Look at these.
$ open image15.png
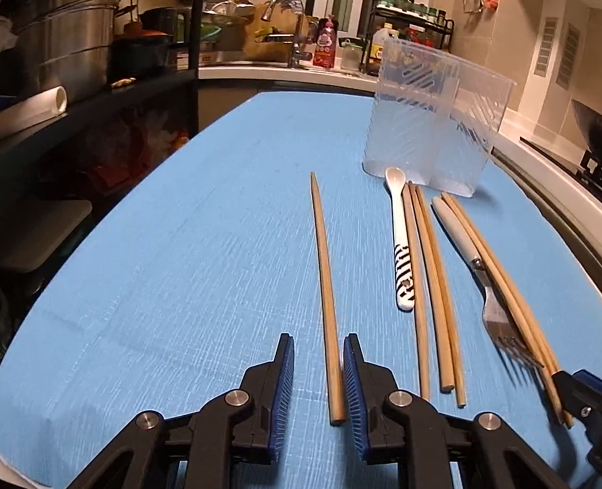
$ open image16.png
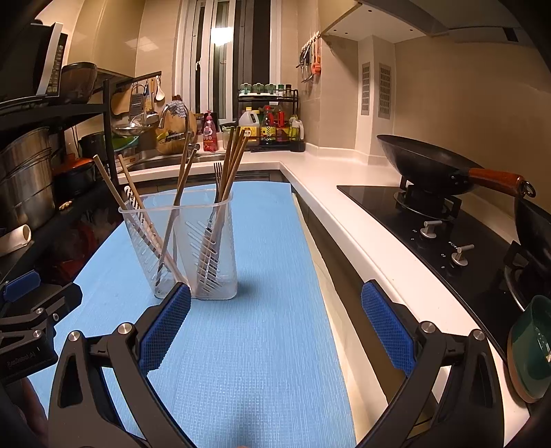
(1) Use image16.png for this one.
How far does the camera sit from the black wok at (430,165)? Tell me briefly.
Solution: Approximately 13.2 in.
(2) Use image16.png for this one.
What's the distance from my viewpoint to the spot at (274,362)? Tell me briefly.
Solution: Close to 8.2 in.
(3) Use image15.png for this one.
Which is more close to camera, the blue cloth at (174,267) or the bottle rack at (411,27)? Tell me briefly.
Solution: Going with the blue cloth.
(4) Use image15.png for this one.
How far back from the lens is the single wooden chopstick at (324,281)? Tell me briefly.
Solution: Around 6.8 in.
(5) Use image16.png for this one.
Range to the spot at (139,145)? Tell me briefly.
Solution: Maybe 47.3 in.
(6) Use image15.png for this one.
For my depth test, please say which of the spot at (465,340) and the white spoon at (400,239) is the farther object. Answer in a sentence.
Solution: The white spoon at (400,239) is farther.
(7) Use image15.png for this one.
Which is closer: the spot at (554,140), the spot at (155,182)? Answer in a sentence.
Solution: I'd say the spot at (155,182).
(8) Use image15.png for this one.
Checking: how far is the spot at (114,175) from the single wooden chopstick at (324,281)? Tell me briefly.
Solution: Looks like 26.4 in.
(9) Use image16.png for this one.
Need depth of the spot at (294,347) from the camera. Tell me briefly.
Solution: Estimated at 8.9 in.
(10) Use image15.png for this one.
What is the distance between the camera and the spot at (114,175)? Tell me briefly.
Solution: Around 23.9 in.
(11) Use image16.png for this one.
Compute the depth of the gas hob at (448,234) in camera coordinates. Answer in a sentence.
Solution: That's 13.5 in.
